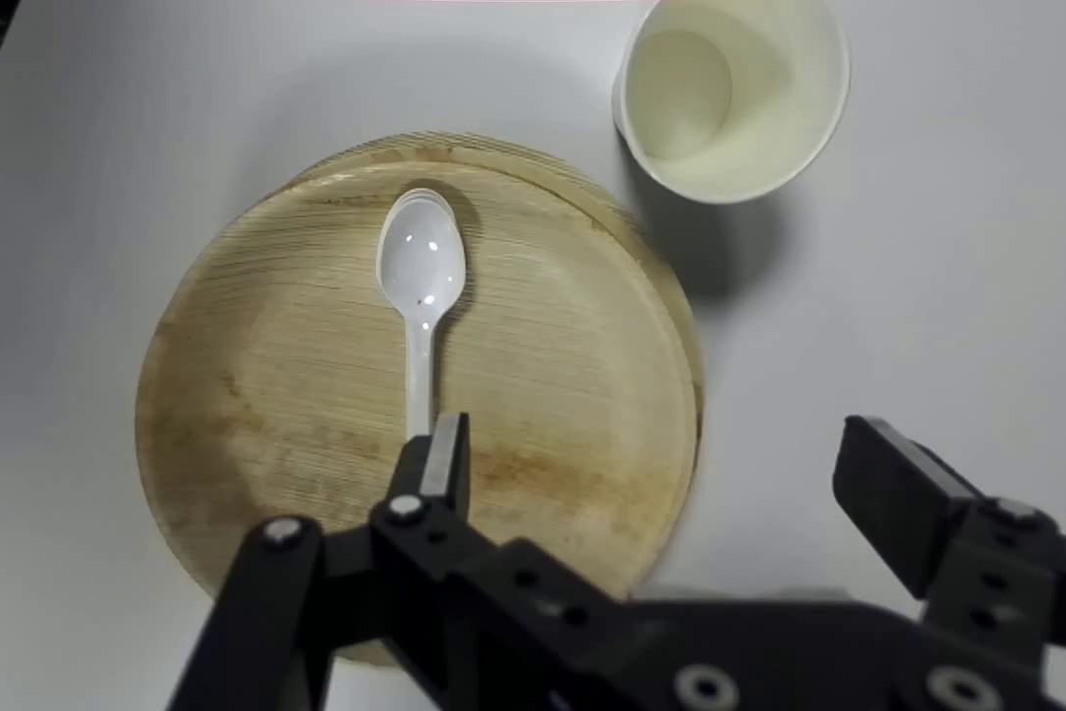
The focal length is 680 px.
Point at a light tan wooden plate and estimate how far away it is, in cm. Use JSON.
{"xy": [270, 393], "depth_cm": 31.5}
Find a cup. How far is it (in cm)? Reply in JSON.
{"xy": [735, 72], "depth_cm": 30.3}
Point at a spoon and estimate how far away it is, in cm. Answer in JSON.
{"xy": [419, 243], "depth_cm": 28.8}
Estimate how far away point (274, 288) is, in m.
0.30
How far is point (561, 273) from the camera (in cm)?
31.0
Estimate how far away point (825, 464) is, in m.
0.38
